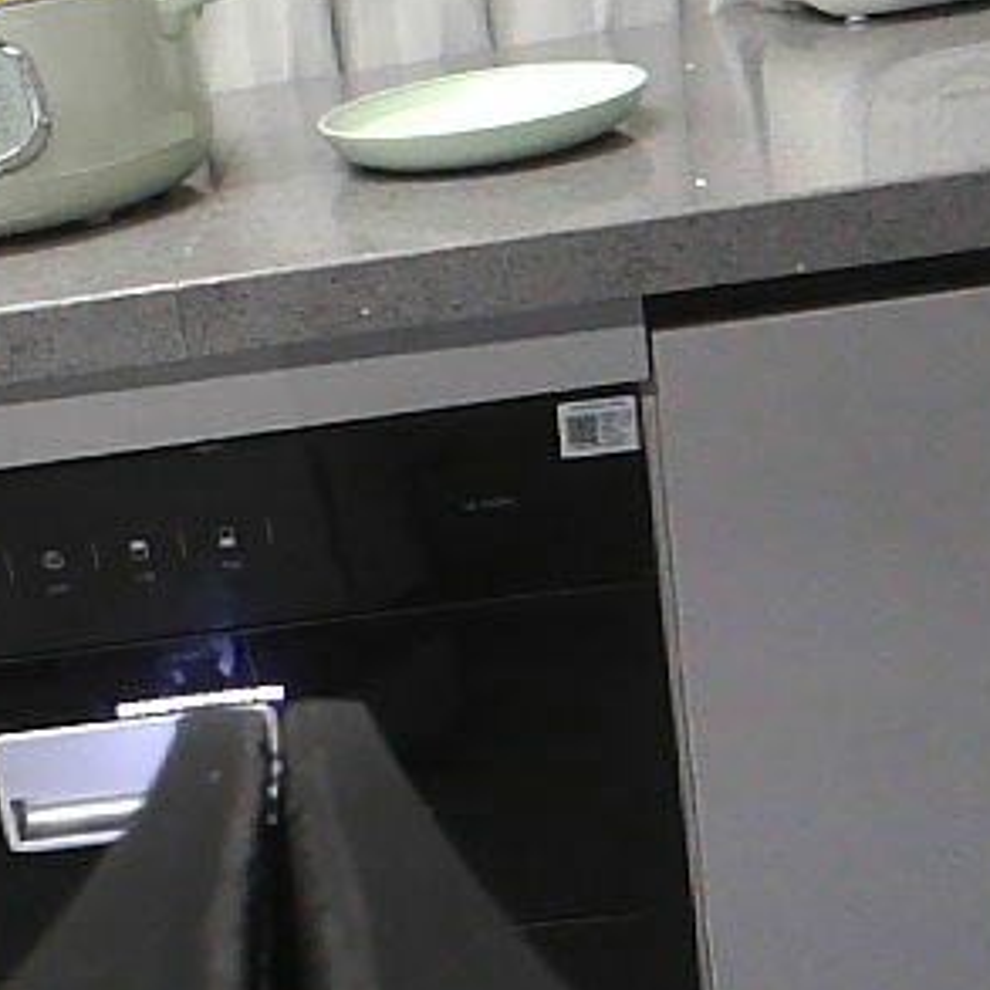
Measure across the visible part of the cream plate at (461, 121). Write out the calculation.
Actual size ~ 17.8 cm
Edge pixels: (332, 145), (641, 89)
Apparent size = sqrt((641 - 332)**2 + (145 - 89)**2) = 314 px
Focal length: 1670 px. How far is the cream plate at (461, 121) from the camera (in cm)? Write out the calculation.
Distance from the camera = focal length * actual size / apparent size = 1670 * 17.8 / 314 = 94.7 cm
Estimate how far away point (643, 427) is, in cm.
84.9
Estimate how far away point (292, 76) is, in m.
1.418
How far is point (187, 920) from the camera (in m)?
0.086
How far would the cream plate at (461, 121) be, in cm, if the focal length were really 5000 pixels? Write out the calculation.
Distance from the camera = focal length * actual size / apparent size = 5000 * 17.8 / 314 = 283.4 cm
